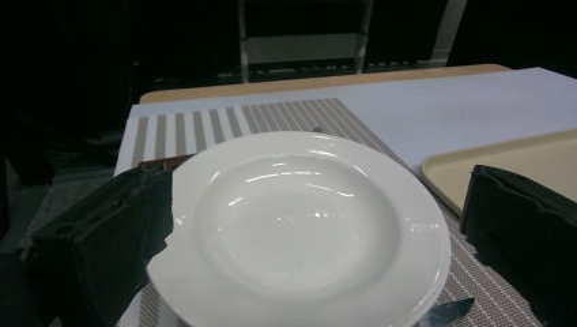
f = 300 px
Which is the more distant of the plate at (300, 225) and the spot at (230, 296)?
The plate at (300, 225).

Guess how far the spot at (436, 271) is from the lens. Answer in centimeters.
Approximately 17.8 cm.

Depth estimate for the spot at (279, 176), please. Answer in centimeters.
Approximately 28.0 cm.

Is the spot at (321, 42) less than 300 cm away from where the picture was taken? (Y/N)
Y.

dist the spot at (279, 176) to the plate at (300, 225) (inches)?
Approximately 2.2 in.

